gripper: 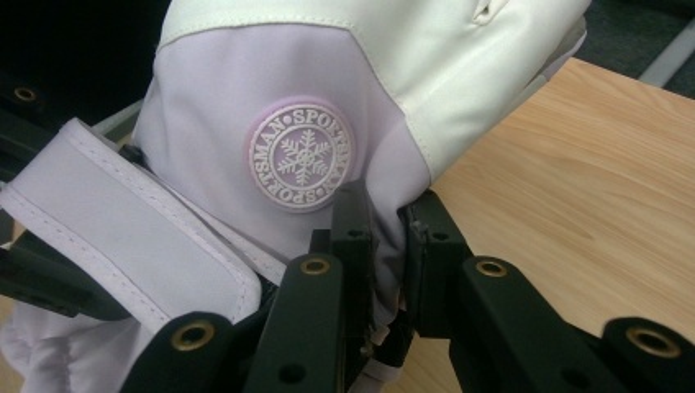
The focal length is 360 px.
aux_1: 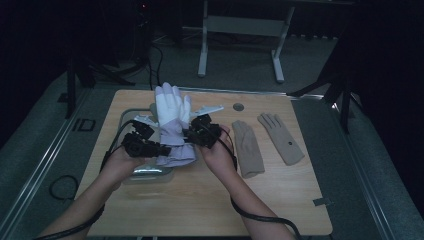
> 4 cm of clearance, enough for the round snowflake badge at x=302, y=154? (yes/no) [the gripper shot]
Yes.
